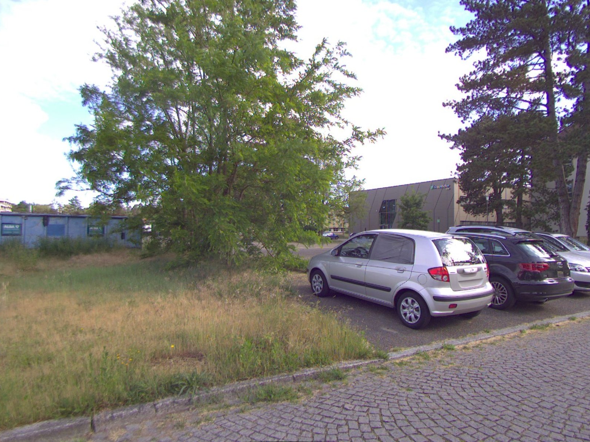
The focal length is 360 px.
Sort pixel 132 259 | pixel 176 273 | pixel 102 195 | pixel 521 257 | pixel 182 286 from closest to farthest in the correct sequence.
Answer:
pixel 521 257, pixel 182 286, pixel 176 273, pixel 132 259, pixel 102 195

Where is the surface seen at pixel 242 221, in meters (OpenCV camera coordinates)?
(-1.22, 0.02, 8.36)

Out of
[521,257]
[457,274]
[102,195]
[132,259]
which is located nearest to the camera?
[457,274]

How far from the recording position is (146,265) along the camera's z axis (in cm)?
973

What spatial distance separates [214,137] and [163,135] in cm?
435

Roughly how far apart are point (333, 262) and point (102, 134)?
19.6 ft

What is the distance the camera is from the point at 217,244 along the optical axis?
298 inches

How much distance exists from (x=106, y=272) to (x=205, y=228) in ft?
11.0

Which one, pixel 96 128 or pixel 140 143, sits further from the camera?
pixel 140 143

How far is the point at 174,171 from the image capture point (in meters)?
8.17

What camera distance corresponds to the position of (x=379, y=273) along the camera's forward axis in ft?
20.4

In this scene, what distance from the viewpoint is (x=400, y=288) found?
20.2ft

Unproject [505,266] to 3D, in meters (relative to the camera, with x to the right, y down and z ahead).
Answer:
(4.04, 0.84, 7.04)

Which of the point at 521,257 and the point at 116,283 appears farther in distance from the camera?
the point at 116,283

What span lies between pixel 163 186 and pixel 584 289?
1098cm

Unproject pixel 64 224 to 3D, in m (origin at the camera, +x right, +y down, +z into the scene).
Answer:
(-9.87, 0.17, 15.32)

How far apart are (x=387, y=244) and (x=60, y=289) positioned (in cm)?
666

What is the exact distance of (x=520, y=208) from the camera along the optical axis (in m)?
43.1

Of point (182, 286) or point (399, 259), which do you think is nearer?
point (399, 259)

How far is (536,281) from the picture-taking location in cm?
682

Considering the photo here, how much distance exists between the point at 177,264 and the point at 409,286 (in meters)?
6.12

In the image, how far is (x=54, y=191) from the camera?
12.0 m

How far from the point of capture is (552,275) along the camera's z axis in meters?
7.17
